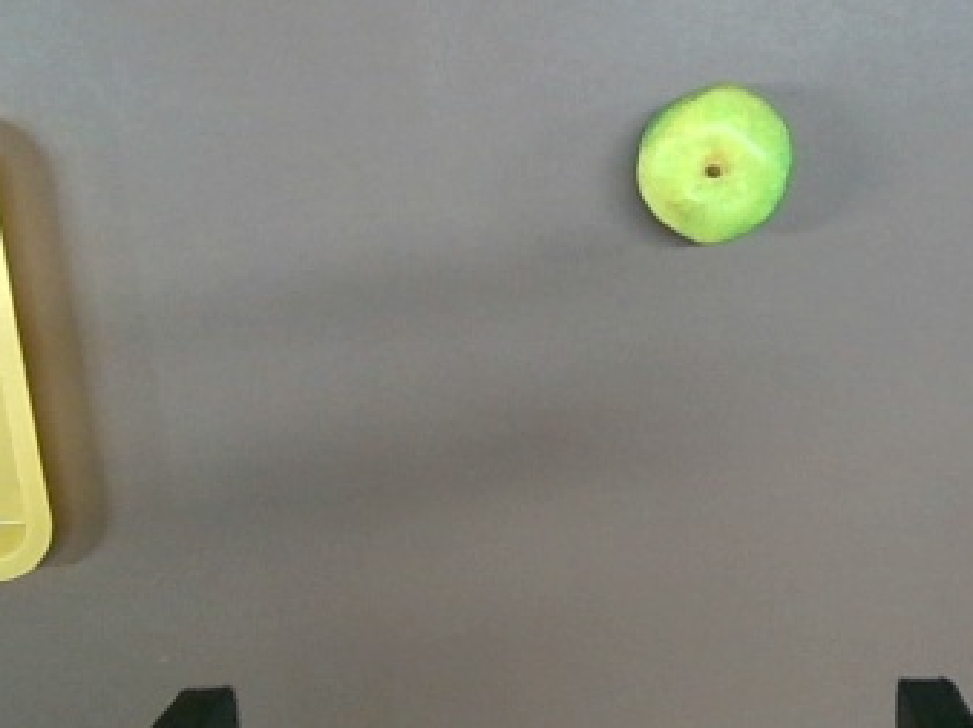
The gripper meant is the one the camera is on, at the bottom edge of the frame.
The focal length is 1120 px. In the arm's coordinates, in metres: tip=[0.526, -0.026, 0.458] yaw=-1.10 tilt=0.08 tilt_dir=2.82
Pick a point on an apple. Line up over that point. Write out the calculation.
Apple: pixel (718, 162)
Spot straight below the gripper: (664, 261)
Offset right in the picture ~ 0.029 m
Offset up in the picture ~ 0.058 m
Picture right, in the arm's axes = (cos(yaw), sin(yaw)) = (cos(-1.10), sin(-1.10)) = (0.454, -0.891)
Picture up, in the arm's axes = (-sin(yaw), cos(yaw)) = (0.891, 0.454)
Move = offset right * picture right + offset up * picture up = 0.029 * (0.454, -0.891) + 0.058 * (0.891, 0.454) = (0.065, 0.000) m
Target = tip + move = (0.526, -0.026) + (0.065, 0.000) = (0.591, -0.026) m
Distance to move = sqrt(0.065**2 + 0.000**2) = 0.065 m
Already lined up (within 0.02 m)? 0.065 >= 0.02, so no
